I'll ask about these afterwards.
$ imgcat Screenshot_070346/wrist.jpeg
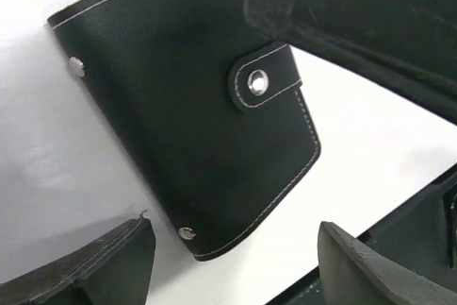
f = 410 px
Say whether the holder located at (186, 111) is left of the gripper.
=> yes
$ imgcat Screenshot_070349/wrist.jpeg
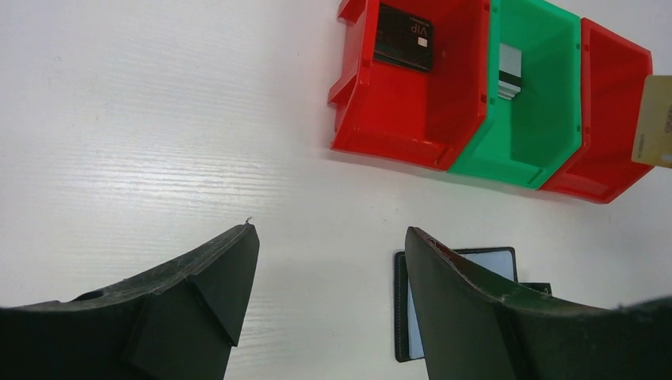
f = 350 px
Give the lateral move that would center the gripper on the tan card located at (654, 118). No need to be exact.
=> From here, 292 millimetres right.
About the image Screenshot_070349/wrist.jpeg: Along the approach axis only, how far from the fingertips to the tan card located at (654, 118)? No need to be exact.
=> About 174 millimetres.
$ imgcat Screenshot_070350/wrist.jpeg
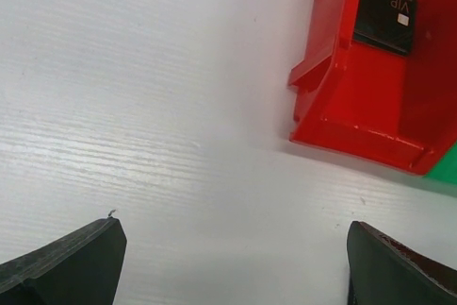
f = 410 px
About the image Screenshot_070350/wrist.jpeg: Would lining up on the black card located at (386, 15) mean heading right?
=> yes
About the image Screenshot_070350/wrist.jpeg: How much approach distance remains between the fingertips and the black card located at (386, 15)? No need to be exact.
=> That'd be 256 millimetres.
